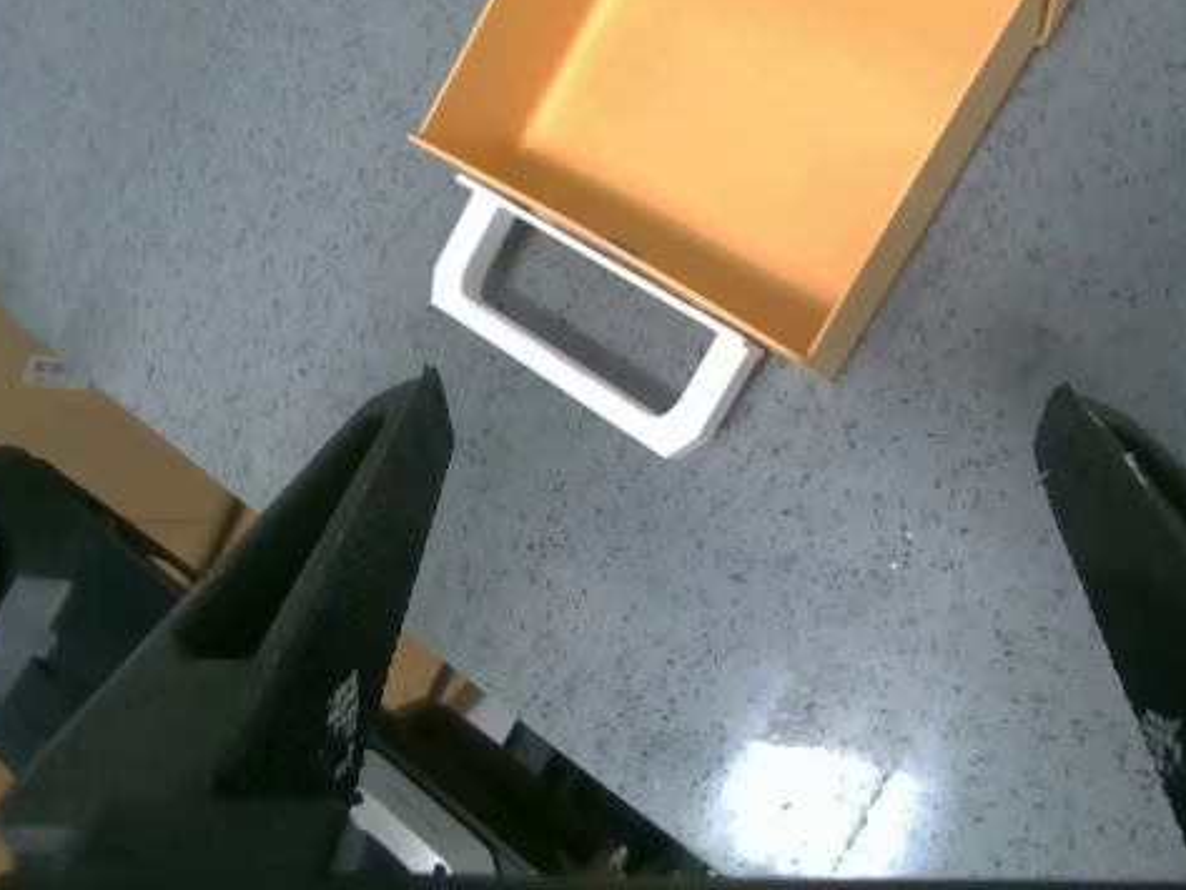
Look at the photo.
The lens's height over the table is 33.3 centimetres.
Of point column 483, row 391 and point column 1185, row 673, point column 483, row 391 is lower.
